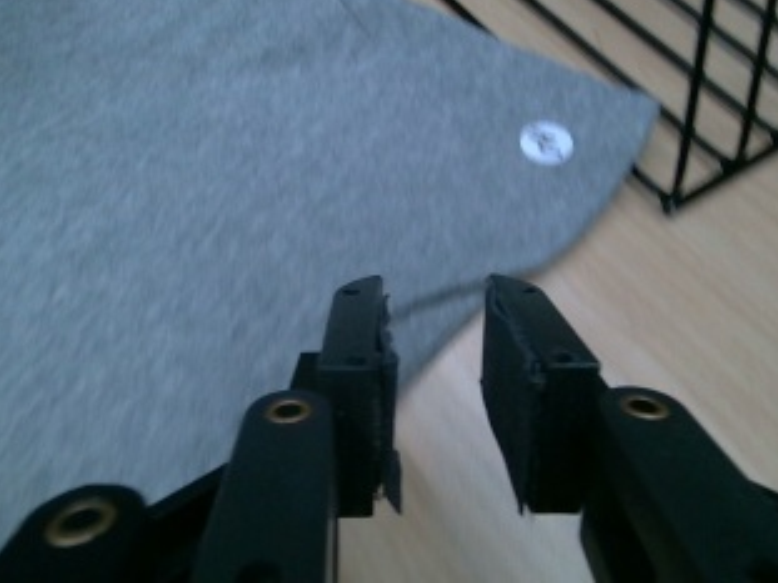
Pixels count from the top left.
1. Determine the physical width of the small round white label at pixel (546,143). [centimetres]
1.8 centimetres.
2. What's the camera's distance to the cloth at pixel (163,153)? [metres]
0.179 metres.
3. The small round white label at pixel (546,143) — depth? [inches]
7.7 inches.
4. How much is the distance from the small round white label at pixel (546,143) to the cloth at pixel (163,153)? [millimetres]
132 millimetres.
